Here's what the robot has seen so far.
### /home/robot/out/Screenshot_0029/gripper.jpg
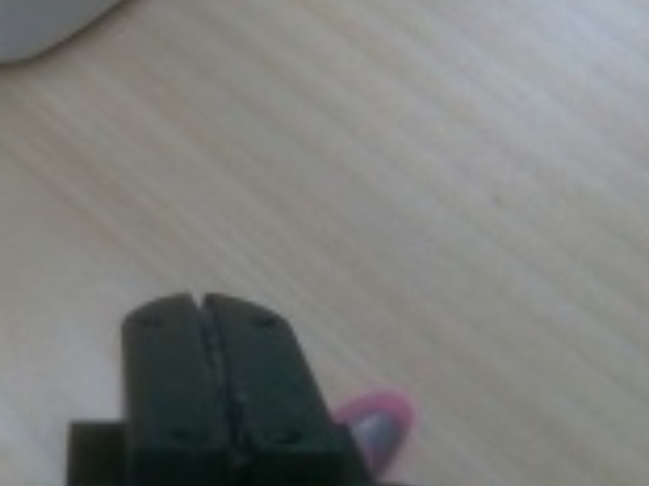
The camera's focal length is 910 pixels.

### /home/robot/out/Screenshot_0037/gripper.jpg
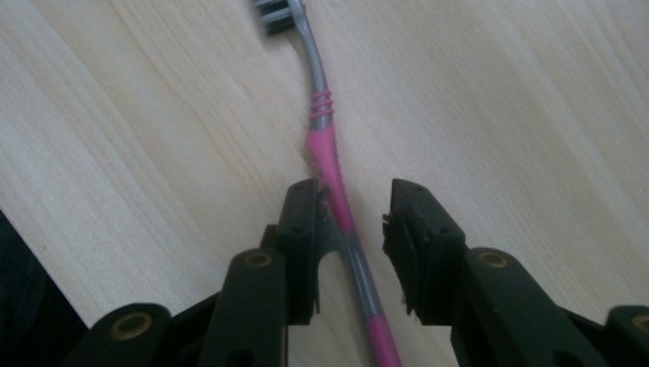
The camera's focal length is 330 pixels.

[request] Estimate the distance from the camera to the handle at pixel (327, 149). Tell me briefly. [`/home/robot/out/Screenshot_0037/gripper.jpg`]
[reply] The handle at pixel (327, 149) sits about 130 millimetres away.
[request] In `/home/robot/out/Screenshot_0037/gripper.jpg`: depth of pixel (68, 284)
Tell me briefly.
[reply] About 124 millimetres from the camera.
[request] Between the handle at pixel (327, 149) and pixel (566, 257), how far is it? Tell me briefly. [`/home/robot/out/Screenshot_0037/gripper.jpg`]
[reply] Around 113 millimetres, point to point.
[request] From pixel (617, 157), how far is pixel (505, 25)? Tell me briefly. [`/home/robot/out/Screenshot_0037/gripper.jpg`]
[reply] Straight line: 75 millimetres.
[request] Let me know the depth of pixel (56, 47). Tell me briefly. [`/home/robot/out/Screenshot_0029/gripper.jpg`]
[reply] The depth is 165 millimetres.
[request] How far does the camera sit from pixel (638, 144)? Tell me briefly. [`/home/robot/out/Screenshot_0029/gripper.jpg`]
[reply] Maybe 187 millimetres.
